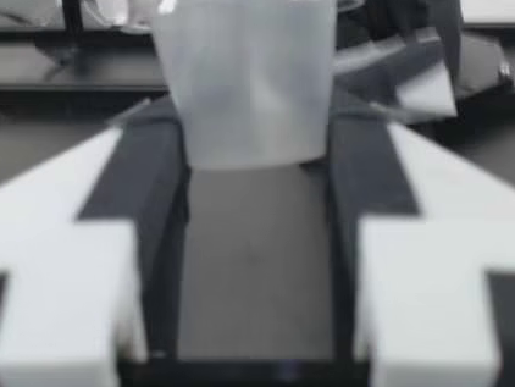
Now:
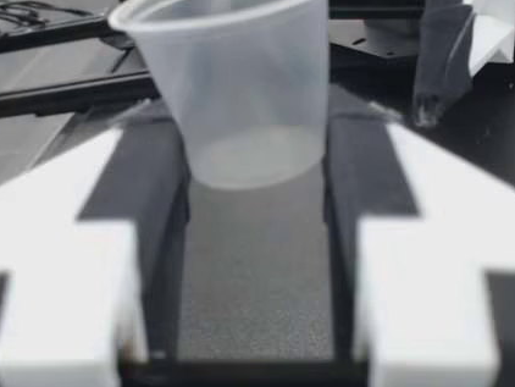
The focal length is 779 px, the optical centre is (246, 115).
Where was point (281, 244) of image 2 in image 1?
[197, 264]
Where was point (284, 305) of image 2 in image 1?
[193, 321]
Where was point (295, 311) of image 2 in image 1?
[204, 328]
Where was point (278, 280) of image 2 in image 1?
[190, 296]
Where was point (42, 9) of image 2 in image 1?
out of view
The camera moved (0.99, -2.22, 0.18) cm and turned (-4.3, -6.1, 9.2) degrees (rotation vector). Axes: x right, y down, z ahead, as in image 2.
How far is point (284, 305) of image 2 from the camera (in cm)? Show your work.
Same point in image 1: (193, 321)
Lens distortion: small
Without the rotation = (193, 321) rotated by (4.3, 6.1, -9.2) degrees = (304, 259)
Shift in y = 259 − 305 = -46 px
Pixels from centre = 259 − 115 = 144 px
Depth = (focal length × move down − pixels from centre × move ahead) / shift = (779 × (-2.22) − 144 × 0.18) / (-46) = (-1729.38 − 25.92) / (-46) = -1755.3 / (-46) = 38.2 cm
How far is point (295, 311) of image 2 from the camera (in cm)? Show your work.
Same point in image 1: (204, 328)
Lens distortion: small
Without the rotation = (204, 328) rotated by (4.3, 6.1, -9.2) degrees = (316, 264)
Shift in y = 264 − 311 = -47 px
Pixels from centre = 264 − 115 = 149 px
Depth = (focal length × move down − pixels from centre × move ahead) / shift = (779 × (-2.22) − 149 × 0.18) / (-47) = (-1729.38 − 26.82) / (-47) = -1756.2 / (-47) = 37.4 cm
